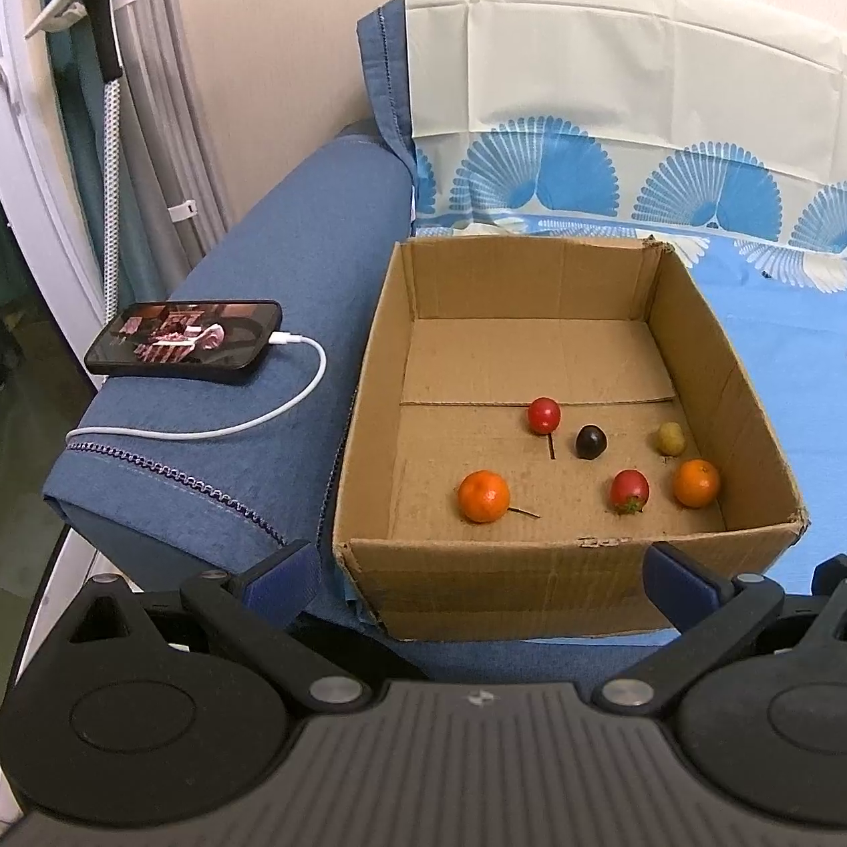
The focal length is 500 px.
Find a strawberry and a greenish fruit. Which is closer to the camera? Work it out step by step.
Strawberry: at (629, 490), depth ≈ 36.3 cm
Greenish fruit: at (669, 439), depth ≈ 40.3 cm
Comparison: 36.3 < 40.3
Closer: strawberry
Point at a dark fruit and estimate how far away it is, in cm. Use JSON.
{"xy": [590, 442], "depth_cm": 40.6}
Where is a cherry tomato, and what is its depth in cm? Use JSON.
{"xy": [544, 415], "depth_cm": 42.3}
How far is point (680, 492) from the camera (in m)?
0.365
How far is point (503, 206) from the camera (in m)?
0.720
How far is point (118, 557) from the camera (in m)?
0.266
